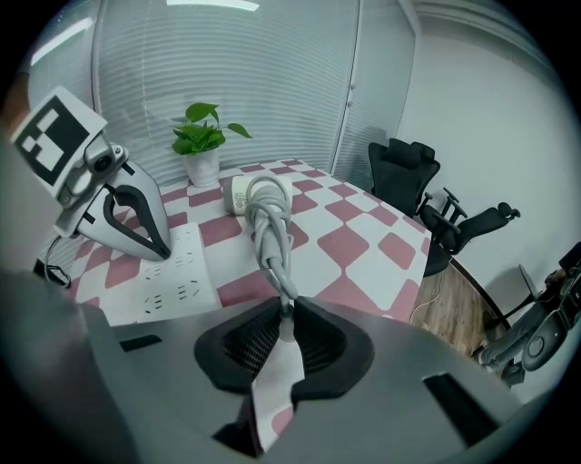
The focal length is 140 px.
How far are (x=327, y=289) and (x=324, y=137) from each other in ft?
2.638

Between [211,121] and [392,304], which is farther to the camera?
[211,121]

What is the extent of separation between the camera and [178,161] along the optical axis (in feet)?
1.193

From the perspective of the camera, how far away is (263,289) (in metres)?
0.153

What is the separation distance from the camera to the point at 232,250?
0.190 meters

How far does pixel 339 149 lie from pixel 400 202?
2.089 ft

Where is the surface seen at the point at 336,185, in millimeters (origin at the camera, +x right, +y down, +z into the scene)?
(143, -138, 411)

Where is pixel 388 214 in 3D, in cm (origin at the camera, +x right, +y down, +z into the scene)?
(25.9, -3.8, 31.7)

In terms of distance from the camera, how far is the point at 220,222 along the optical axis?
0.233m

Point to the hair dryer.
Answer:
(247,194)

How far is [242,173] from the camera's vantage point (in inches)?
16.65

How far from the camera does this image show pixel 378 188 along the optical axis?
0.869 m

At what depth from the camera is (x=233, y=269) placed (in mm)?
167

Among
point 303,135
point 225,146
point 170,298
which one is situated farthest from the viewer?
point 303,135

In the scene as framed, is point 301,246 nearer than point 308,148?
Yes

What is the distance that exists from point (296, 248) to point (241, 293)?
0.099 metres

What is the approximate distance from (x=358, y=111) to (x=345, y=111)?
0.153 metres

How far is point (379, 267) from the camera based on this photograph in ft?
0.620
